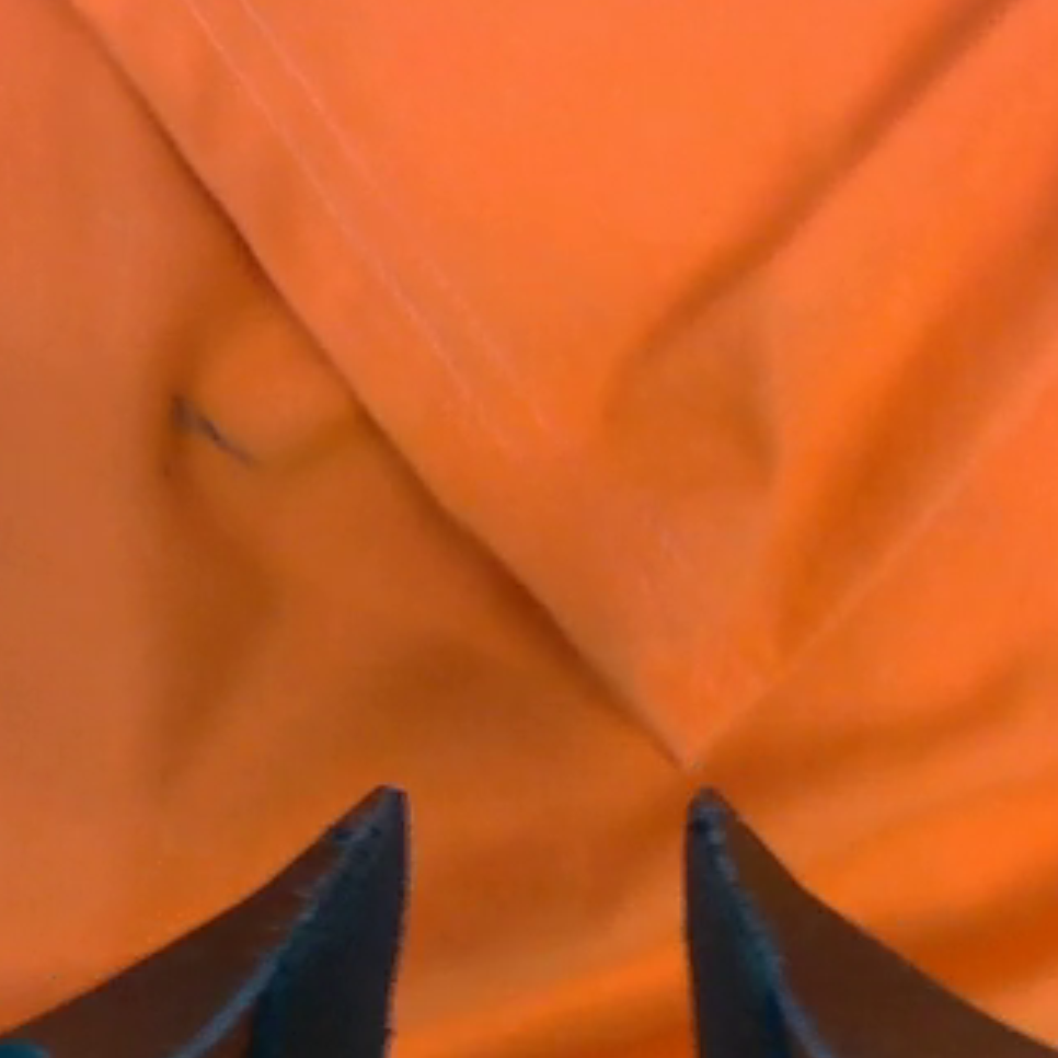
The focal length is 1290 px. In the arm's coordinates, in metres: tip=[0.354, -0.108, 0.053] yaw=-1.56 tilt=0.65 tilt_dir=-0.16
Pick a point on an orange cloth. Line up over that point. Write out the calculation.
Orange cloth: pixel (964, 369)
Spot straight below the gripper: (506, 781)
Gap right in the picture ~ 0.062 m
Gap up in the picture ~ 0.060 m
Picture right, in the arm's axes = (cos(yaw), sin(yaw)) = (cos(-1.56), sin(-1.56)) = (0.011, -1.000)
Picture up, in the arm's axes = (-sin(yaw), cos(yaw)) = (1.000, 0.011)
Move = gap right * picture right + gap up * picture up = 0.062 * (0.011, -1.000) + 0.060 * (1.000, 0.011) = (0.061, -0.061) m
Goal = tip + move = (0.354, -0.108) + (0.061, -0.061) = (0.415, -0.169) m
Length of the move = sqrt(0.061**2 + (-0.061)**2) = 0.086 m
Lined up before moving (within 0.02 m)? 0.086 >= 0.02, so no
